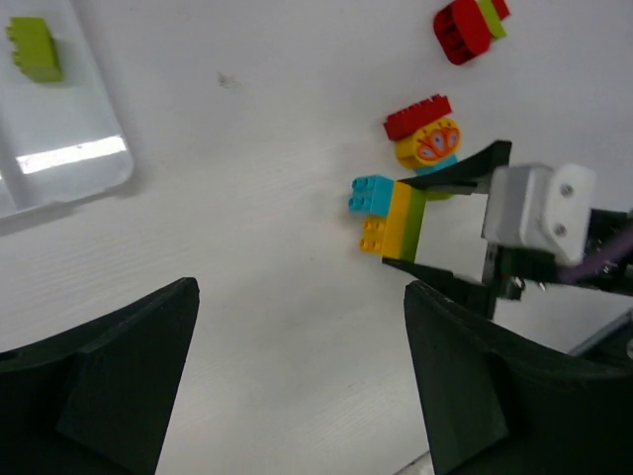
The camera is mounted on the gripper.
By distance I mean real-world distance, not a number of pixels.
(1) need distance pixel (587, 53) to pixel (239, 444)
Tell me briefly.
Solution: Close to 640mm.
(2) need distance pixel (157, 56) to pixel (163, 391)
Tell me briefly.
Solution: Close to 289mm.
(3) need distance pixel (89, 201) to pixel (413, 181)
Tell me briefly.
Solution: Close to 260mm.
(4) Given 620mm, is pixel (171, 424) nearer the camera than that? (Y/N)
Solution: Y.
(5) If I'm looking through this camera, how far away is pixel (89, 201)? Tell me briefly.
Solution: It's about 298mm away.
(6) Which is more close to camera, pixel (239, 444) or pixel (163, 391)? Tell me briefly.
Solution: It looks like pixel (163, 391) is nearer.
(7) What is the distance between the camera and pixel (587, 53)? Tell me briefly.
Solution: Its depth is about 514mm.
